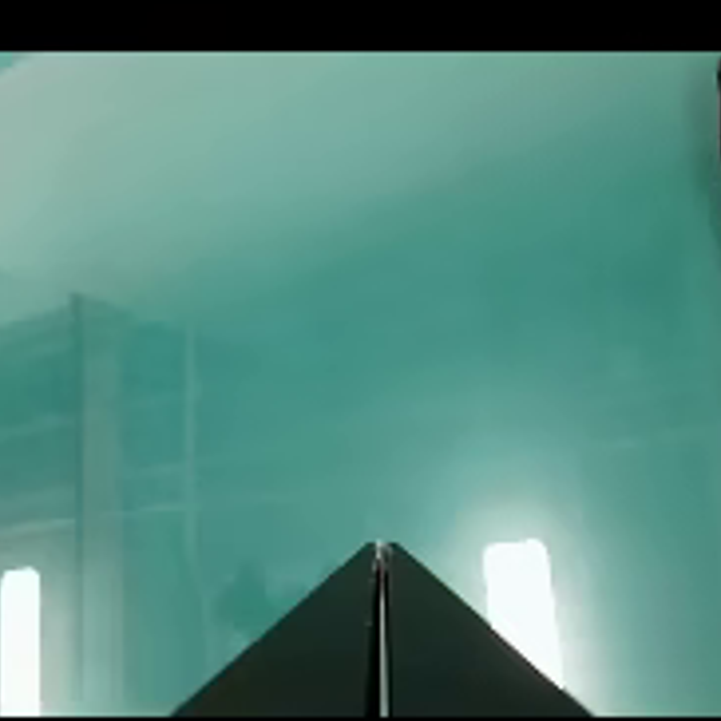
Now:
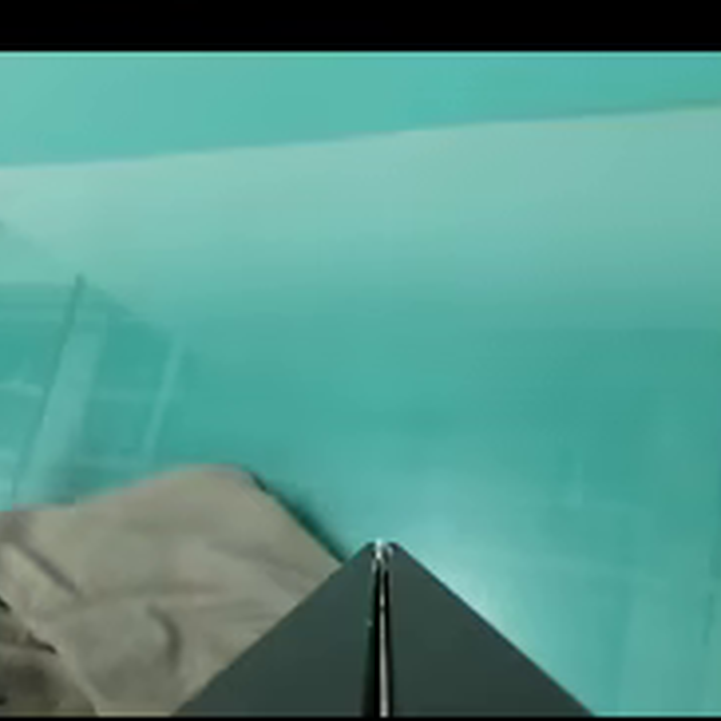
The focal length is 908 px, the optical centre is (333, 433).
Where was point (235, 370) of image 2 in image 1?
[106, 295]
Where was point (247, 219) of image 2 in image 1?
[79, 125]
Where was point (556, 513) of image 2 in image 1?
[486, 335]
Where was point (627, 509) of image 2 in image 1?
[566, 302]
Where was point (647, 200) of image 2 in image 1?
out of view
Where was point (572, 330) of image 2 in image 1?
[452, 115]
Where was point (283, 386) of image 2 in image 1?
[157, 295]
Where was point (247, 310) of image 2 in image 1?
[102, 225]
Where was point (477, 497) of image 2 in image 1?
[393, 347]
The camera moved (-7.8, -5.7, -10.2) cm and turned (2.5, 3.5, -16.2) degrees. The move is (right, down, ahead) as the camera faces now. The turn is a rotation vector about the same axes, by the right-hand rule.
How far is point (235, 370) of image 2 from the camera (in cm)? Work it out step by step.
In image 1: (106, 295)
Lens distortion: small
With the camera's turn undone = (106, 295) rotated by (-2.5, -3.5, 16.2) degrees = (91, 267)
Shift in x = 91 - 235 = -144 px
Pixels from centre = 91 - 333 = -242 px
Depth = (focal length * move right - pixels from centre * move ahead) / shift = (908 * (-7.8) - (-242) * (-10.2)) / (-144) = (-7082.4 - 2468.4) / (-144) = -9550.8 / (-144) = 66.3 cm
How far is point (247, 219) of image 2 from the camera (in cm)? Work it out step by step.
In image 1: (79, 125)
Lens distortion: small
With the camera's turn undone = (79, 125) rotated by (-2.5, -3.5, 16.2) degrees = (115, 98)
Shift in x = 115 - 247 = -132 px
Pixels from centre = 115 - 333 = -218 px
Depth = (focal length * move right - pixels from centre * move ahead) / shift = (908 * (-7.8) - (-218) * (-10.2)) / (-132) = (-7082.4 - 2223.6) / (-132) = -9306 / (-132) = 70.5 cm
